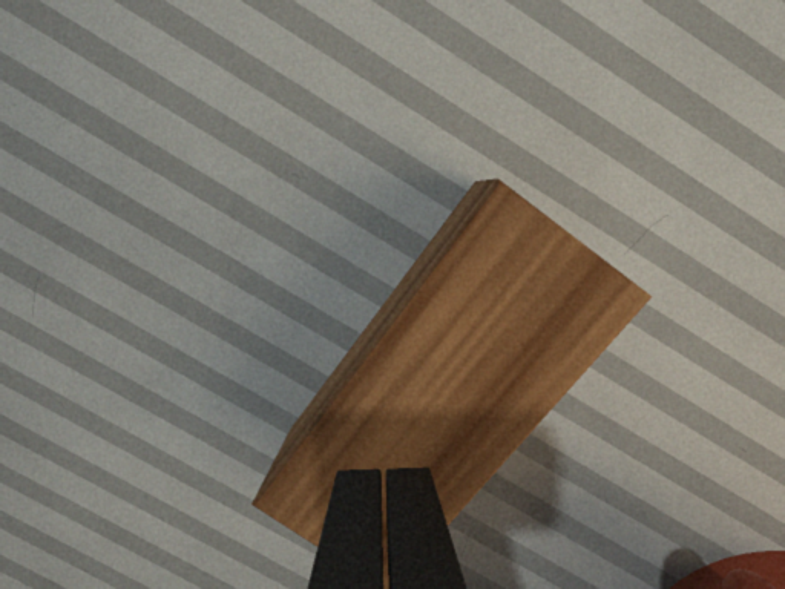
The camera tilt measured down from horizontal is 77°.
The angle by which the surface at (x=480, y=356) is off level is 0°.
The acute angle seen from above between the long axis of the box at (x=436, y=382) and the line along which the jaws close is 53°.
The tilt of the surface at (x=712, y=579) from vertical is 3°.
